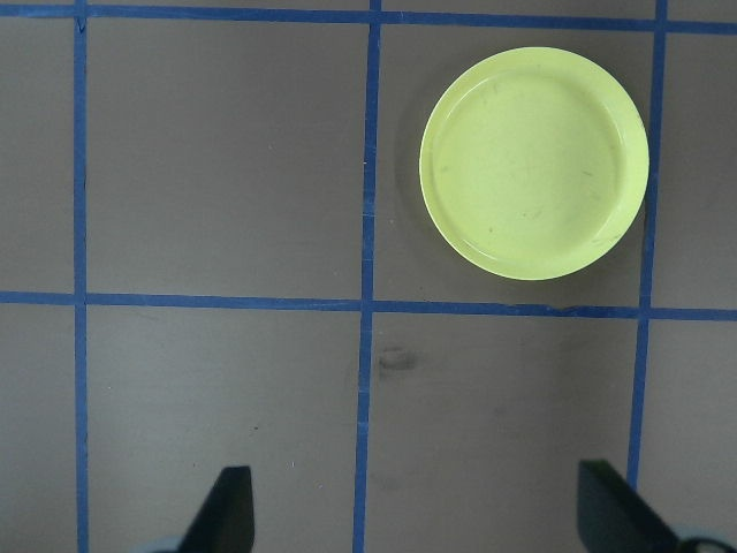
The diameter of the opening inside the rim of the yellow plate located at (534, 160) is 17.2 centimeters.
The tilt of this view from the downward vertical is 5 deg.
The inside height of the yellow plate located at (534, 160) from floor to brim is 1.2 centimeters.
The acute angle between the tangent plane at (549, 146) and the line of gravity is 90 deg.
